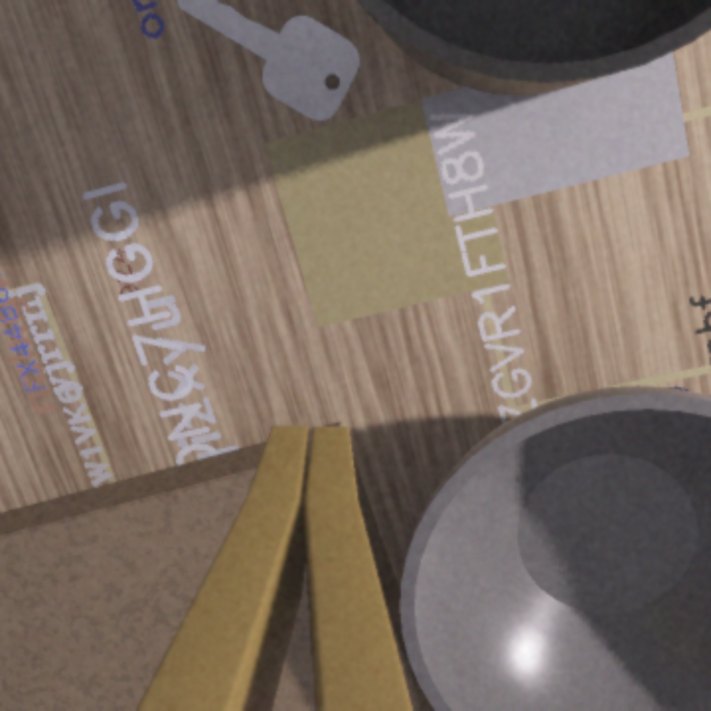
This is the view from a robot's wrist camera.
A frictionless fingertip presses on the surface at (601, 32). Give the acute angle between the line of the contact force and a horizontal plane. ~90°.
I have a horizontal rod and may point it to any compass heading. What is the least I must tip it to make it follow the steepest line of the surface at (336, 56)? ~0°.
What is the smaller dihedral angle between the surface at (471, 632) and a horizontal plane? ~51°.
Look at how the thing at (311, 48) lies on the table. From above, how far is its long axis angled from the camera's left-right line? ~29°.
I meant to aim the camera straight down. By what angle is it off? ~18°.
